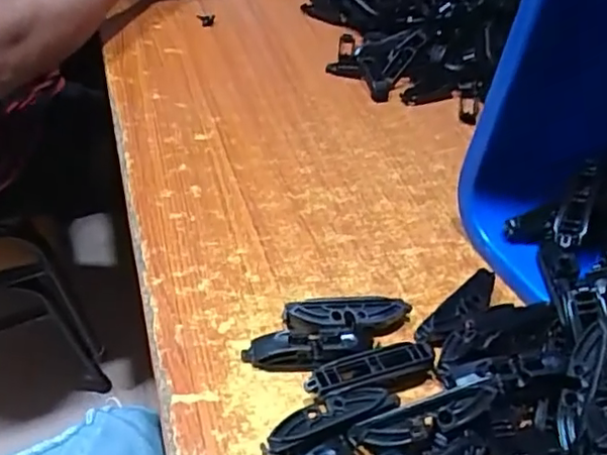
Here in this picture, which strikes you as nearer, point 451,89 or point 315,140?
point 315,140

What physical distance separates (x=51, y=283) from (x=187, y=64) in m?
0.35

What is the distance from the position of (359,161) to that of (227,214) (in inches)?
5.36

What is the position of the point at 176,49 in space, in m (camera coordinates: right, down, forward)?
(-0.133, -0.185, 0.641)

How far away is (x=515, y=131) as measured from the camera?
43.8 cm

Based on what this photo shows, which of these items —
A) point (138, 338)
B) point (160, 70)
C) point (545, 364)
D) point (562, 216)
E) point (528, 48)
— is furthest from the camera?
point (138, 338)

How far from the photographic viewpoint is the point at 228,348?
38.1cm

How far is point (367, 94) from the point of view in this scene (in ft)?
2.05

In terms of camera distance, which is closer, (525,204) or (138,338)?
(525,204)

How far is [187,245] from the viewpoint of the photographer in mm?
442

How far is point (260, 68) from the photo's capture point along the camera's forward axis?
635 mm

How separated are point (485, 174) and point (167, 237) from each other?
0.23 metres

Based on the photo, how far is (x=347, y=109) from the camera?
60.7cm

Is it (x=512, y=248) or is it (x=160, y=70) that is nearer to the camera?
(x=512, y=248)

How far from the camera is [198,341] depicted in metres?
0.38

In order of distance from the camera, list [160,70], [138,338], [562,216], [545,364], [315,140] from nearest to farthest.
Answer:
[545,364] < [562,216] < [315,140] < [160,70] < [138,338]

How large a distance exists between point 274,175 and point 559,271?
22.0 cm

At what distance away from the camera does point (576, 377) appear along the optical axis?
347 millimetres

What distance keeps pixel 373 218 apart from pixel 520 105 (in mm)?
132

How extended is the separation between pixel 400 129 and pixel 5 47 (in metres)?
0.35

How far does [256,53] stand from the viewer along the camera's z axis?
25.25 inches

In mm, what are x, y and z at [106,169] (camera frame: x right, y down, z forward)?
(-249, -73, 770)

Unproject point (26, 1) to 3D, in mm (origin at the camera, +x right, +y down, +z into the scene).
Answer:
(-230, -188, 501)
